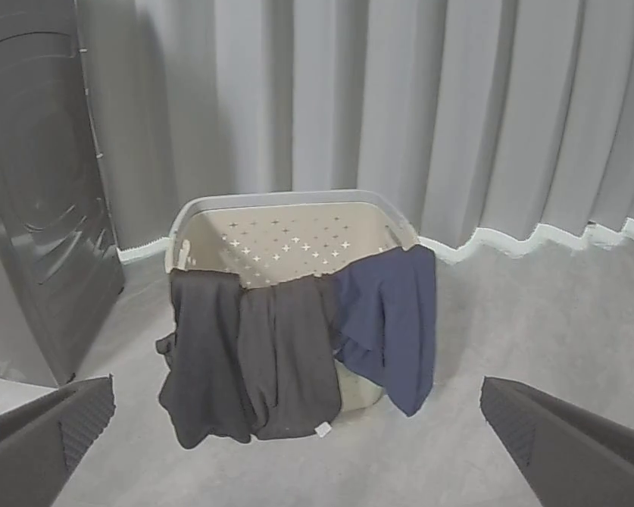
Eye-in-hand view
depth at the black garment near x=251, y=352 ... 53.3 cm.
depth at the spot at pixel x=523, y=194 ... 115.4 cm.
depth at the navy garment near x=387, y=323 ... 54.2 cm.
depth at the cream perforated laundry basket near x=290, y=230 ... 76.7 cm.
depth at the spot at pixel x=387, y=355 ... 55.8 cm.
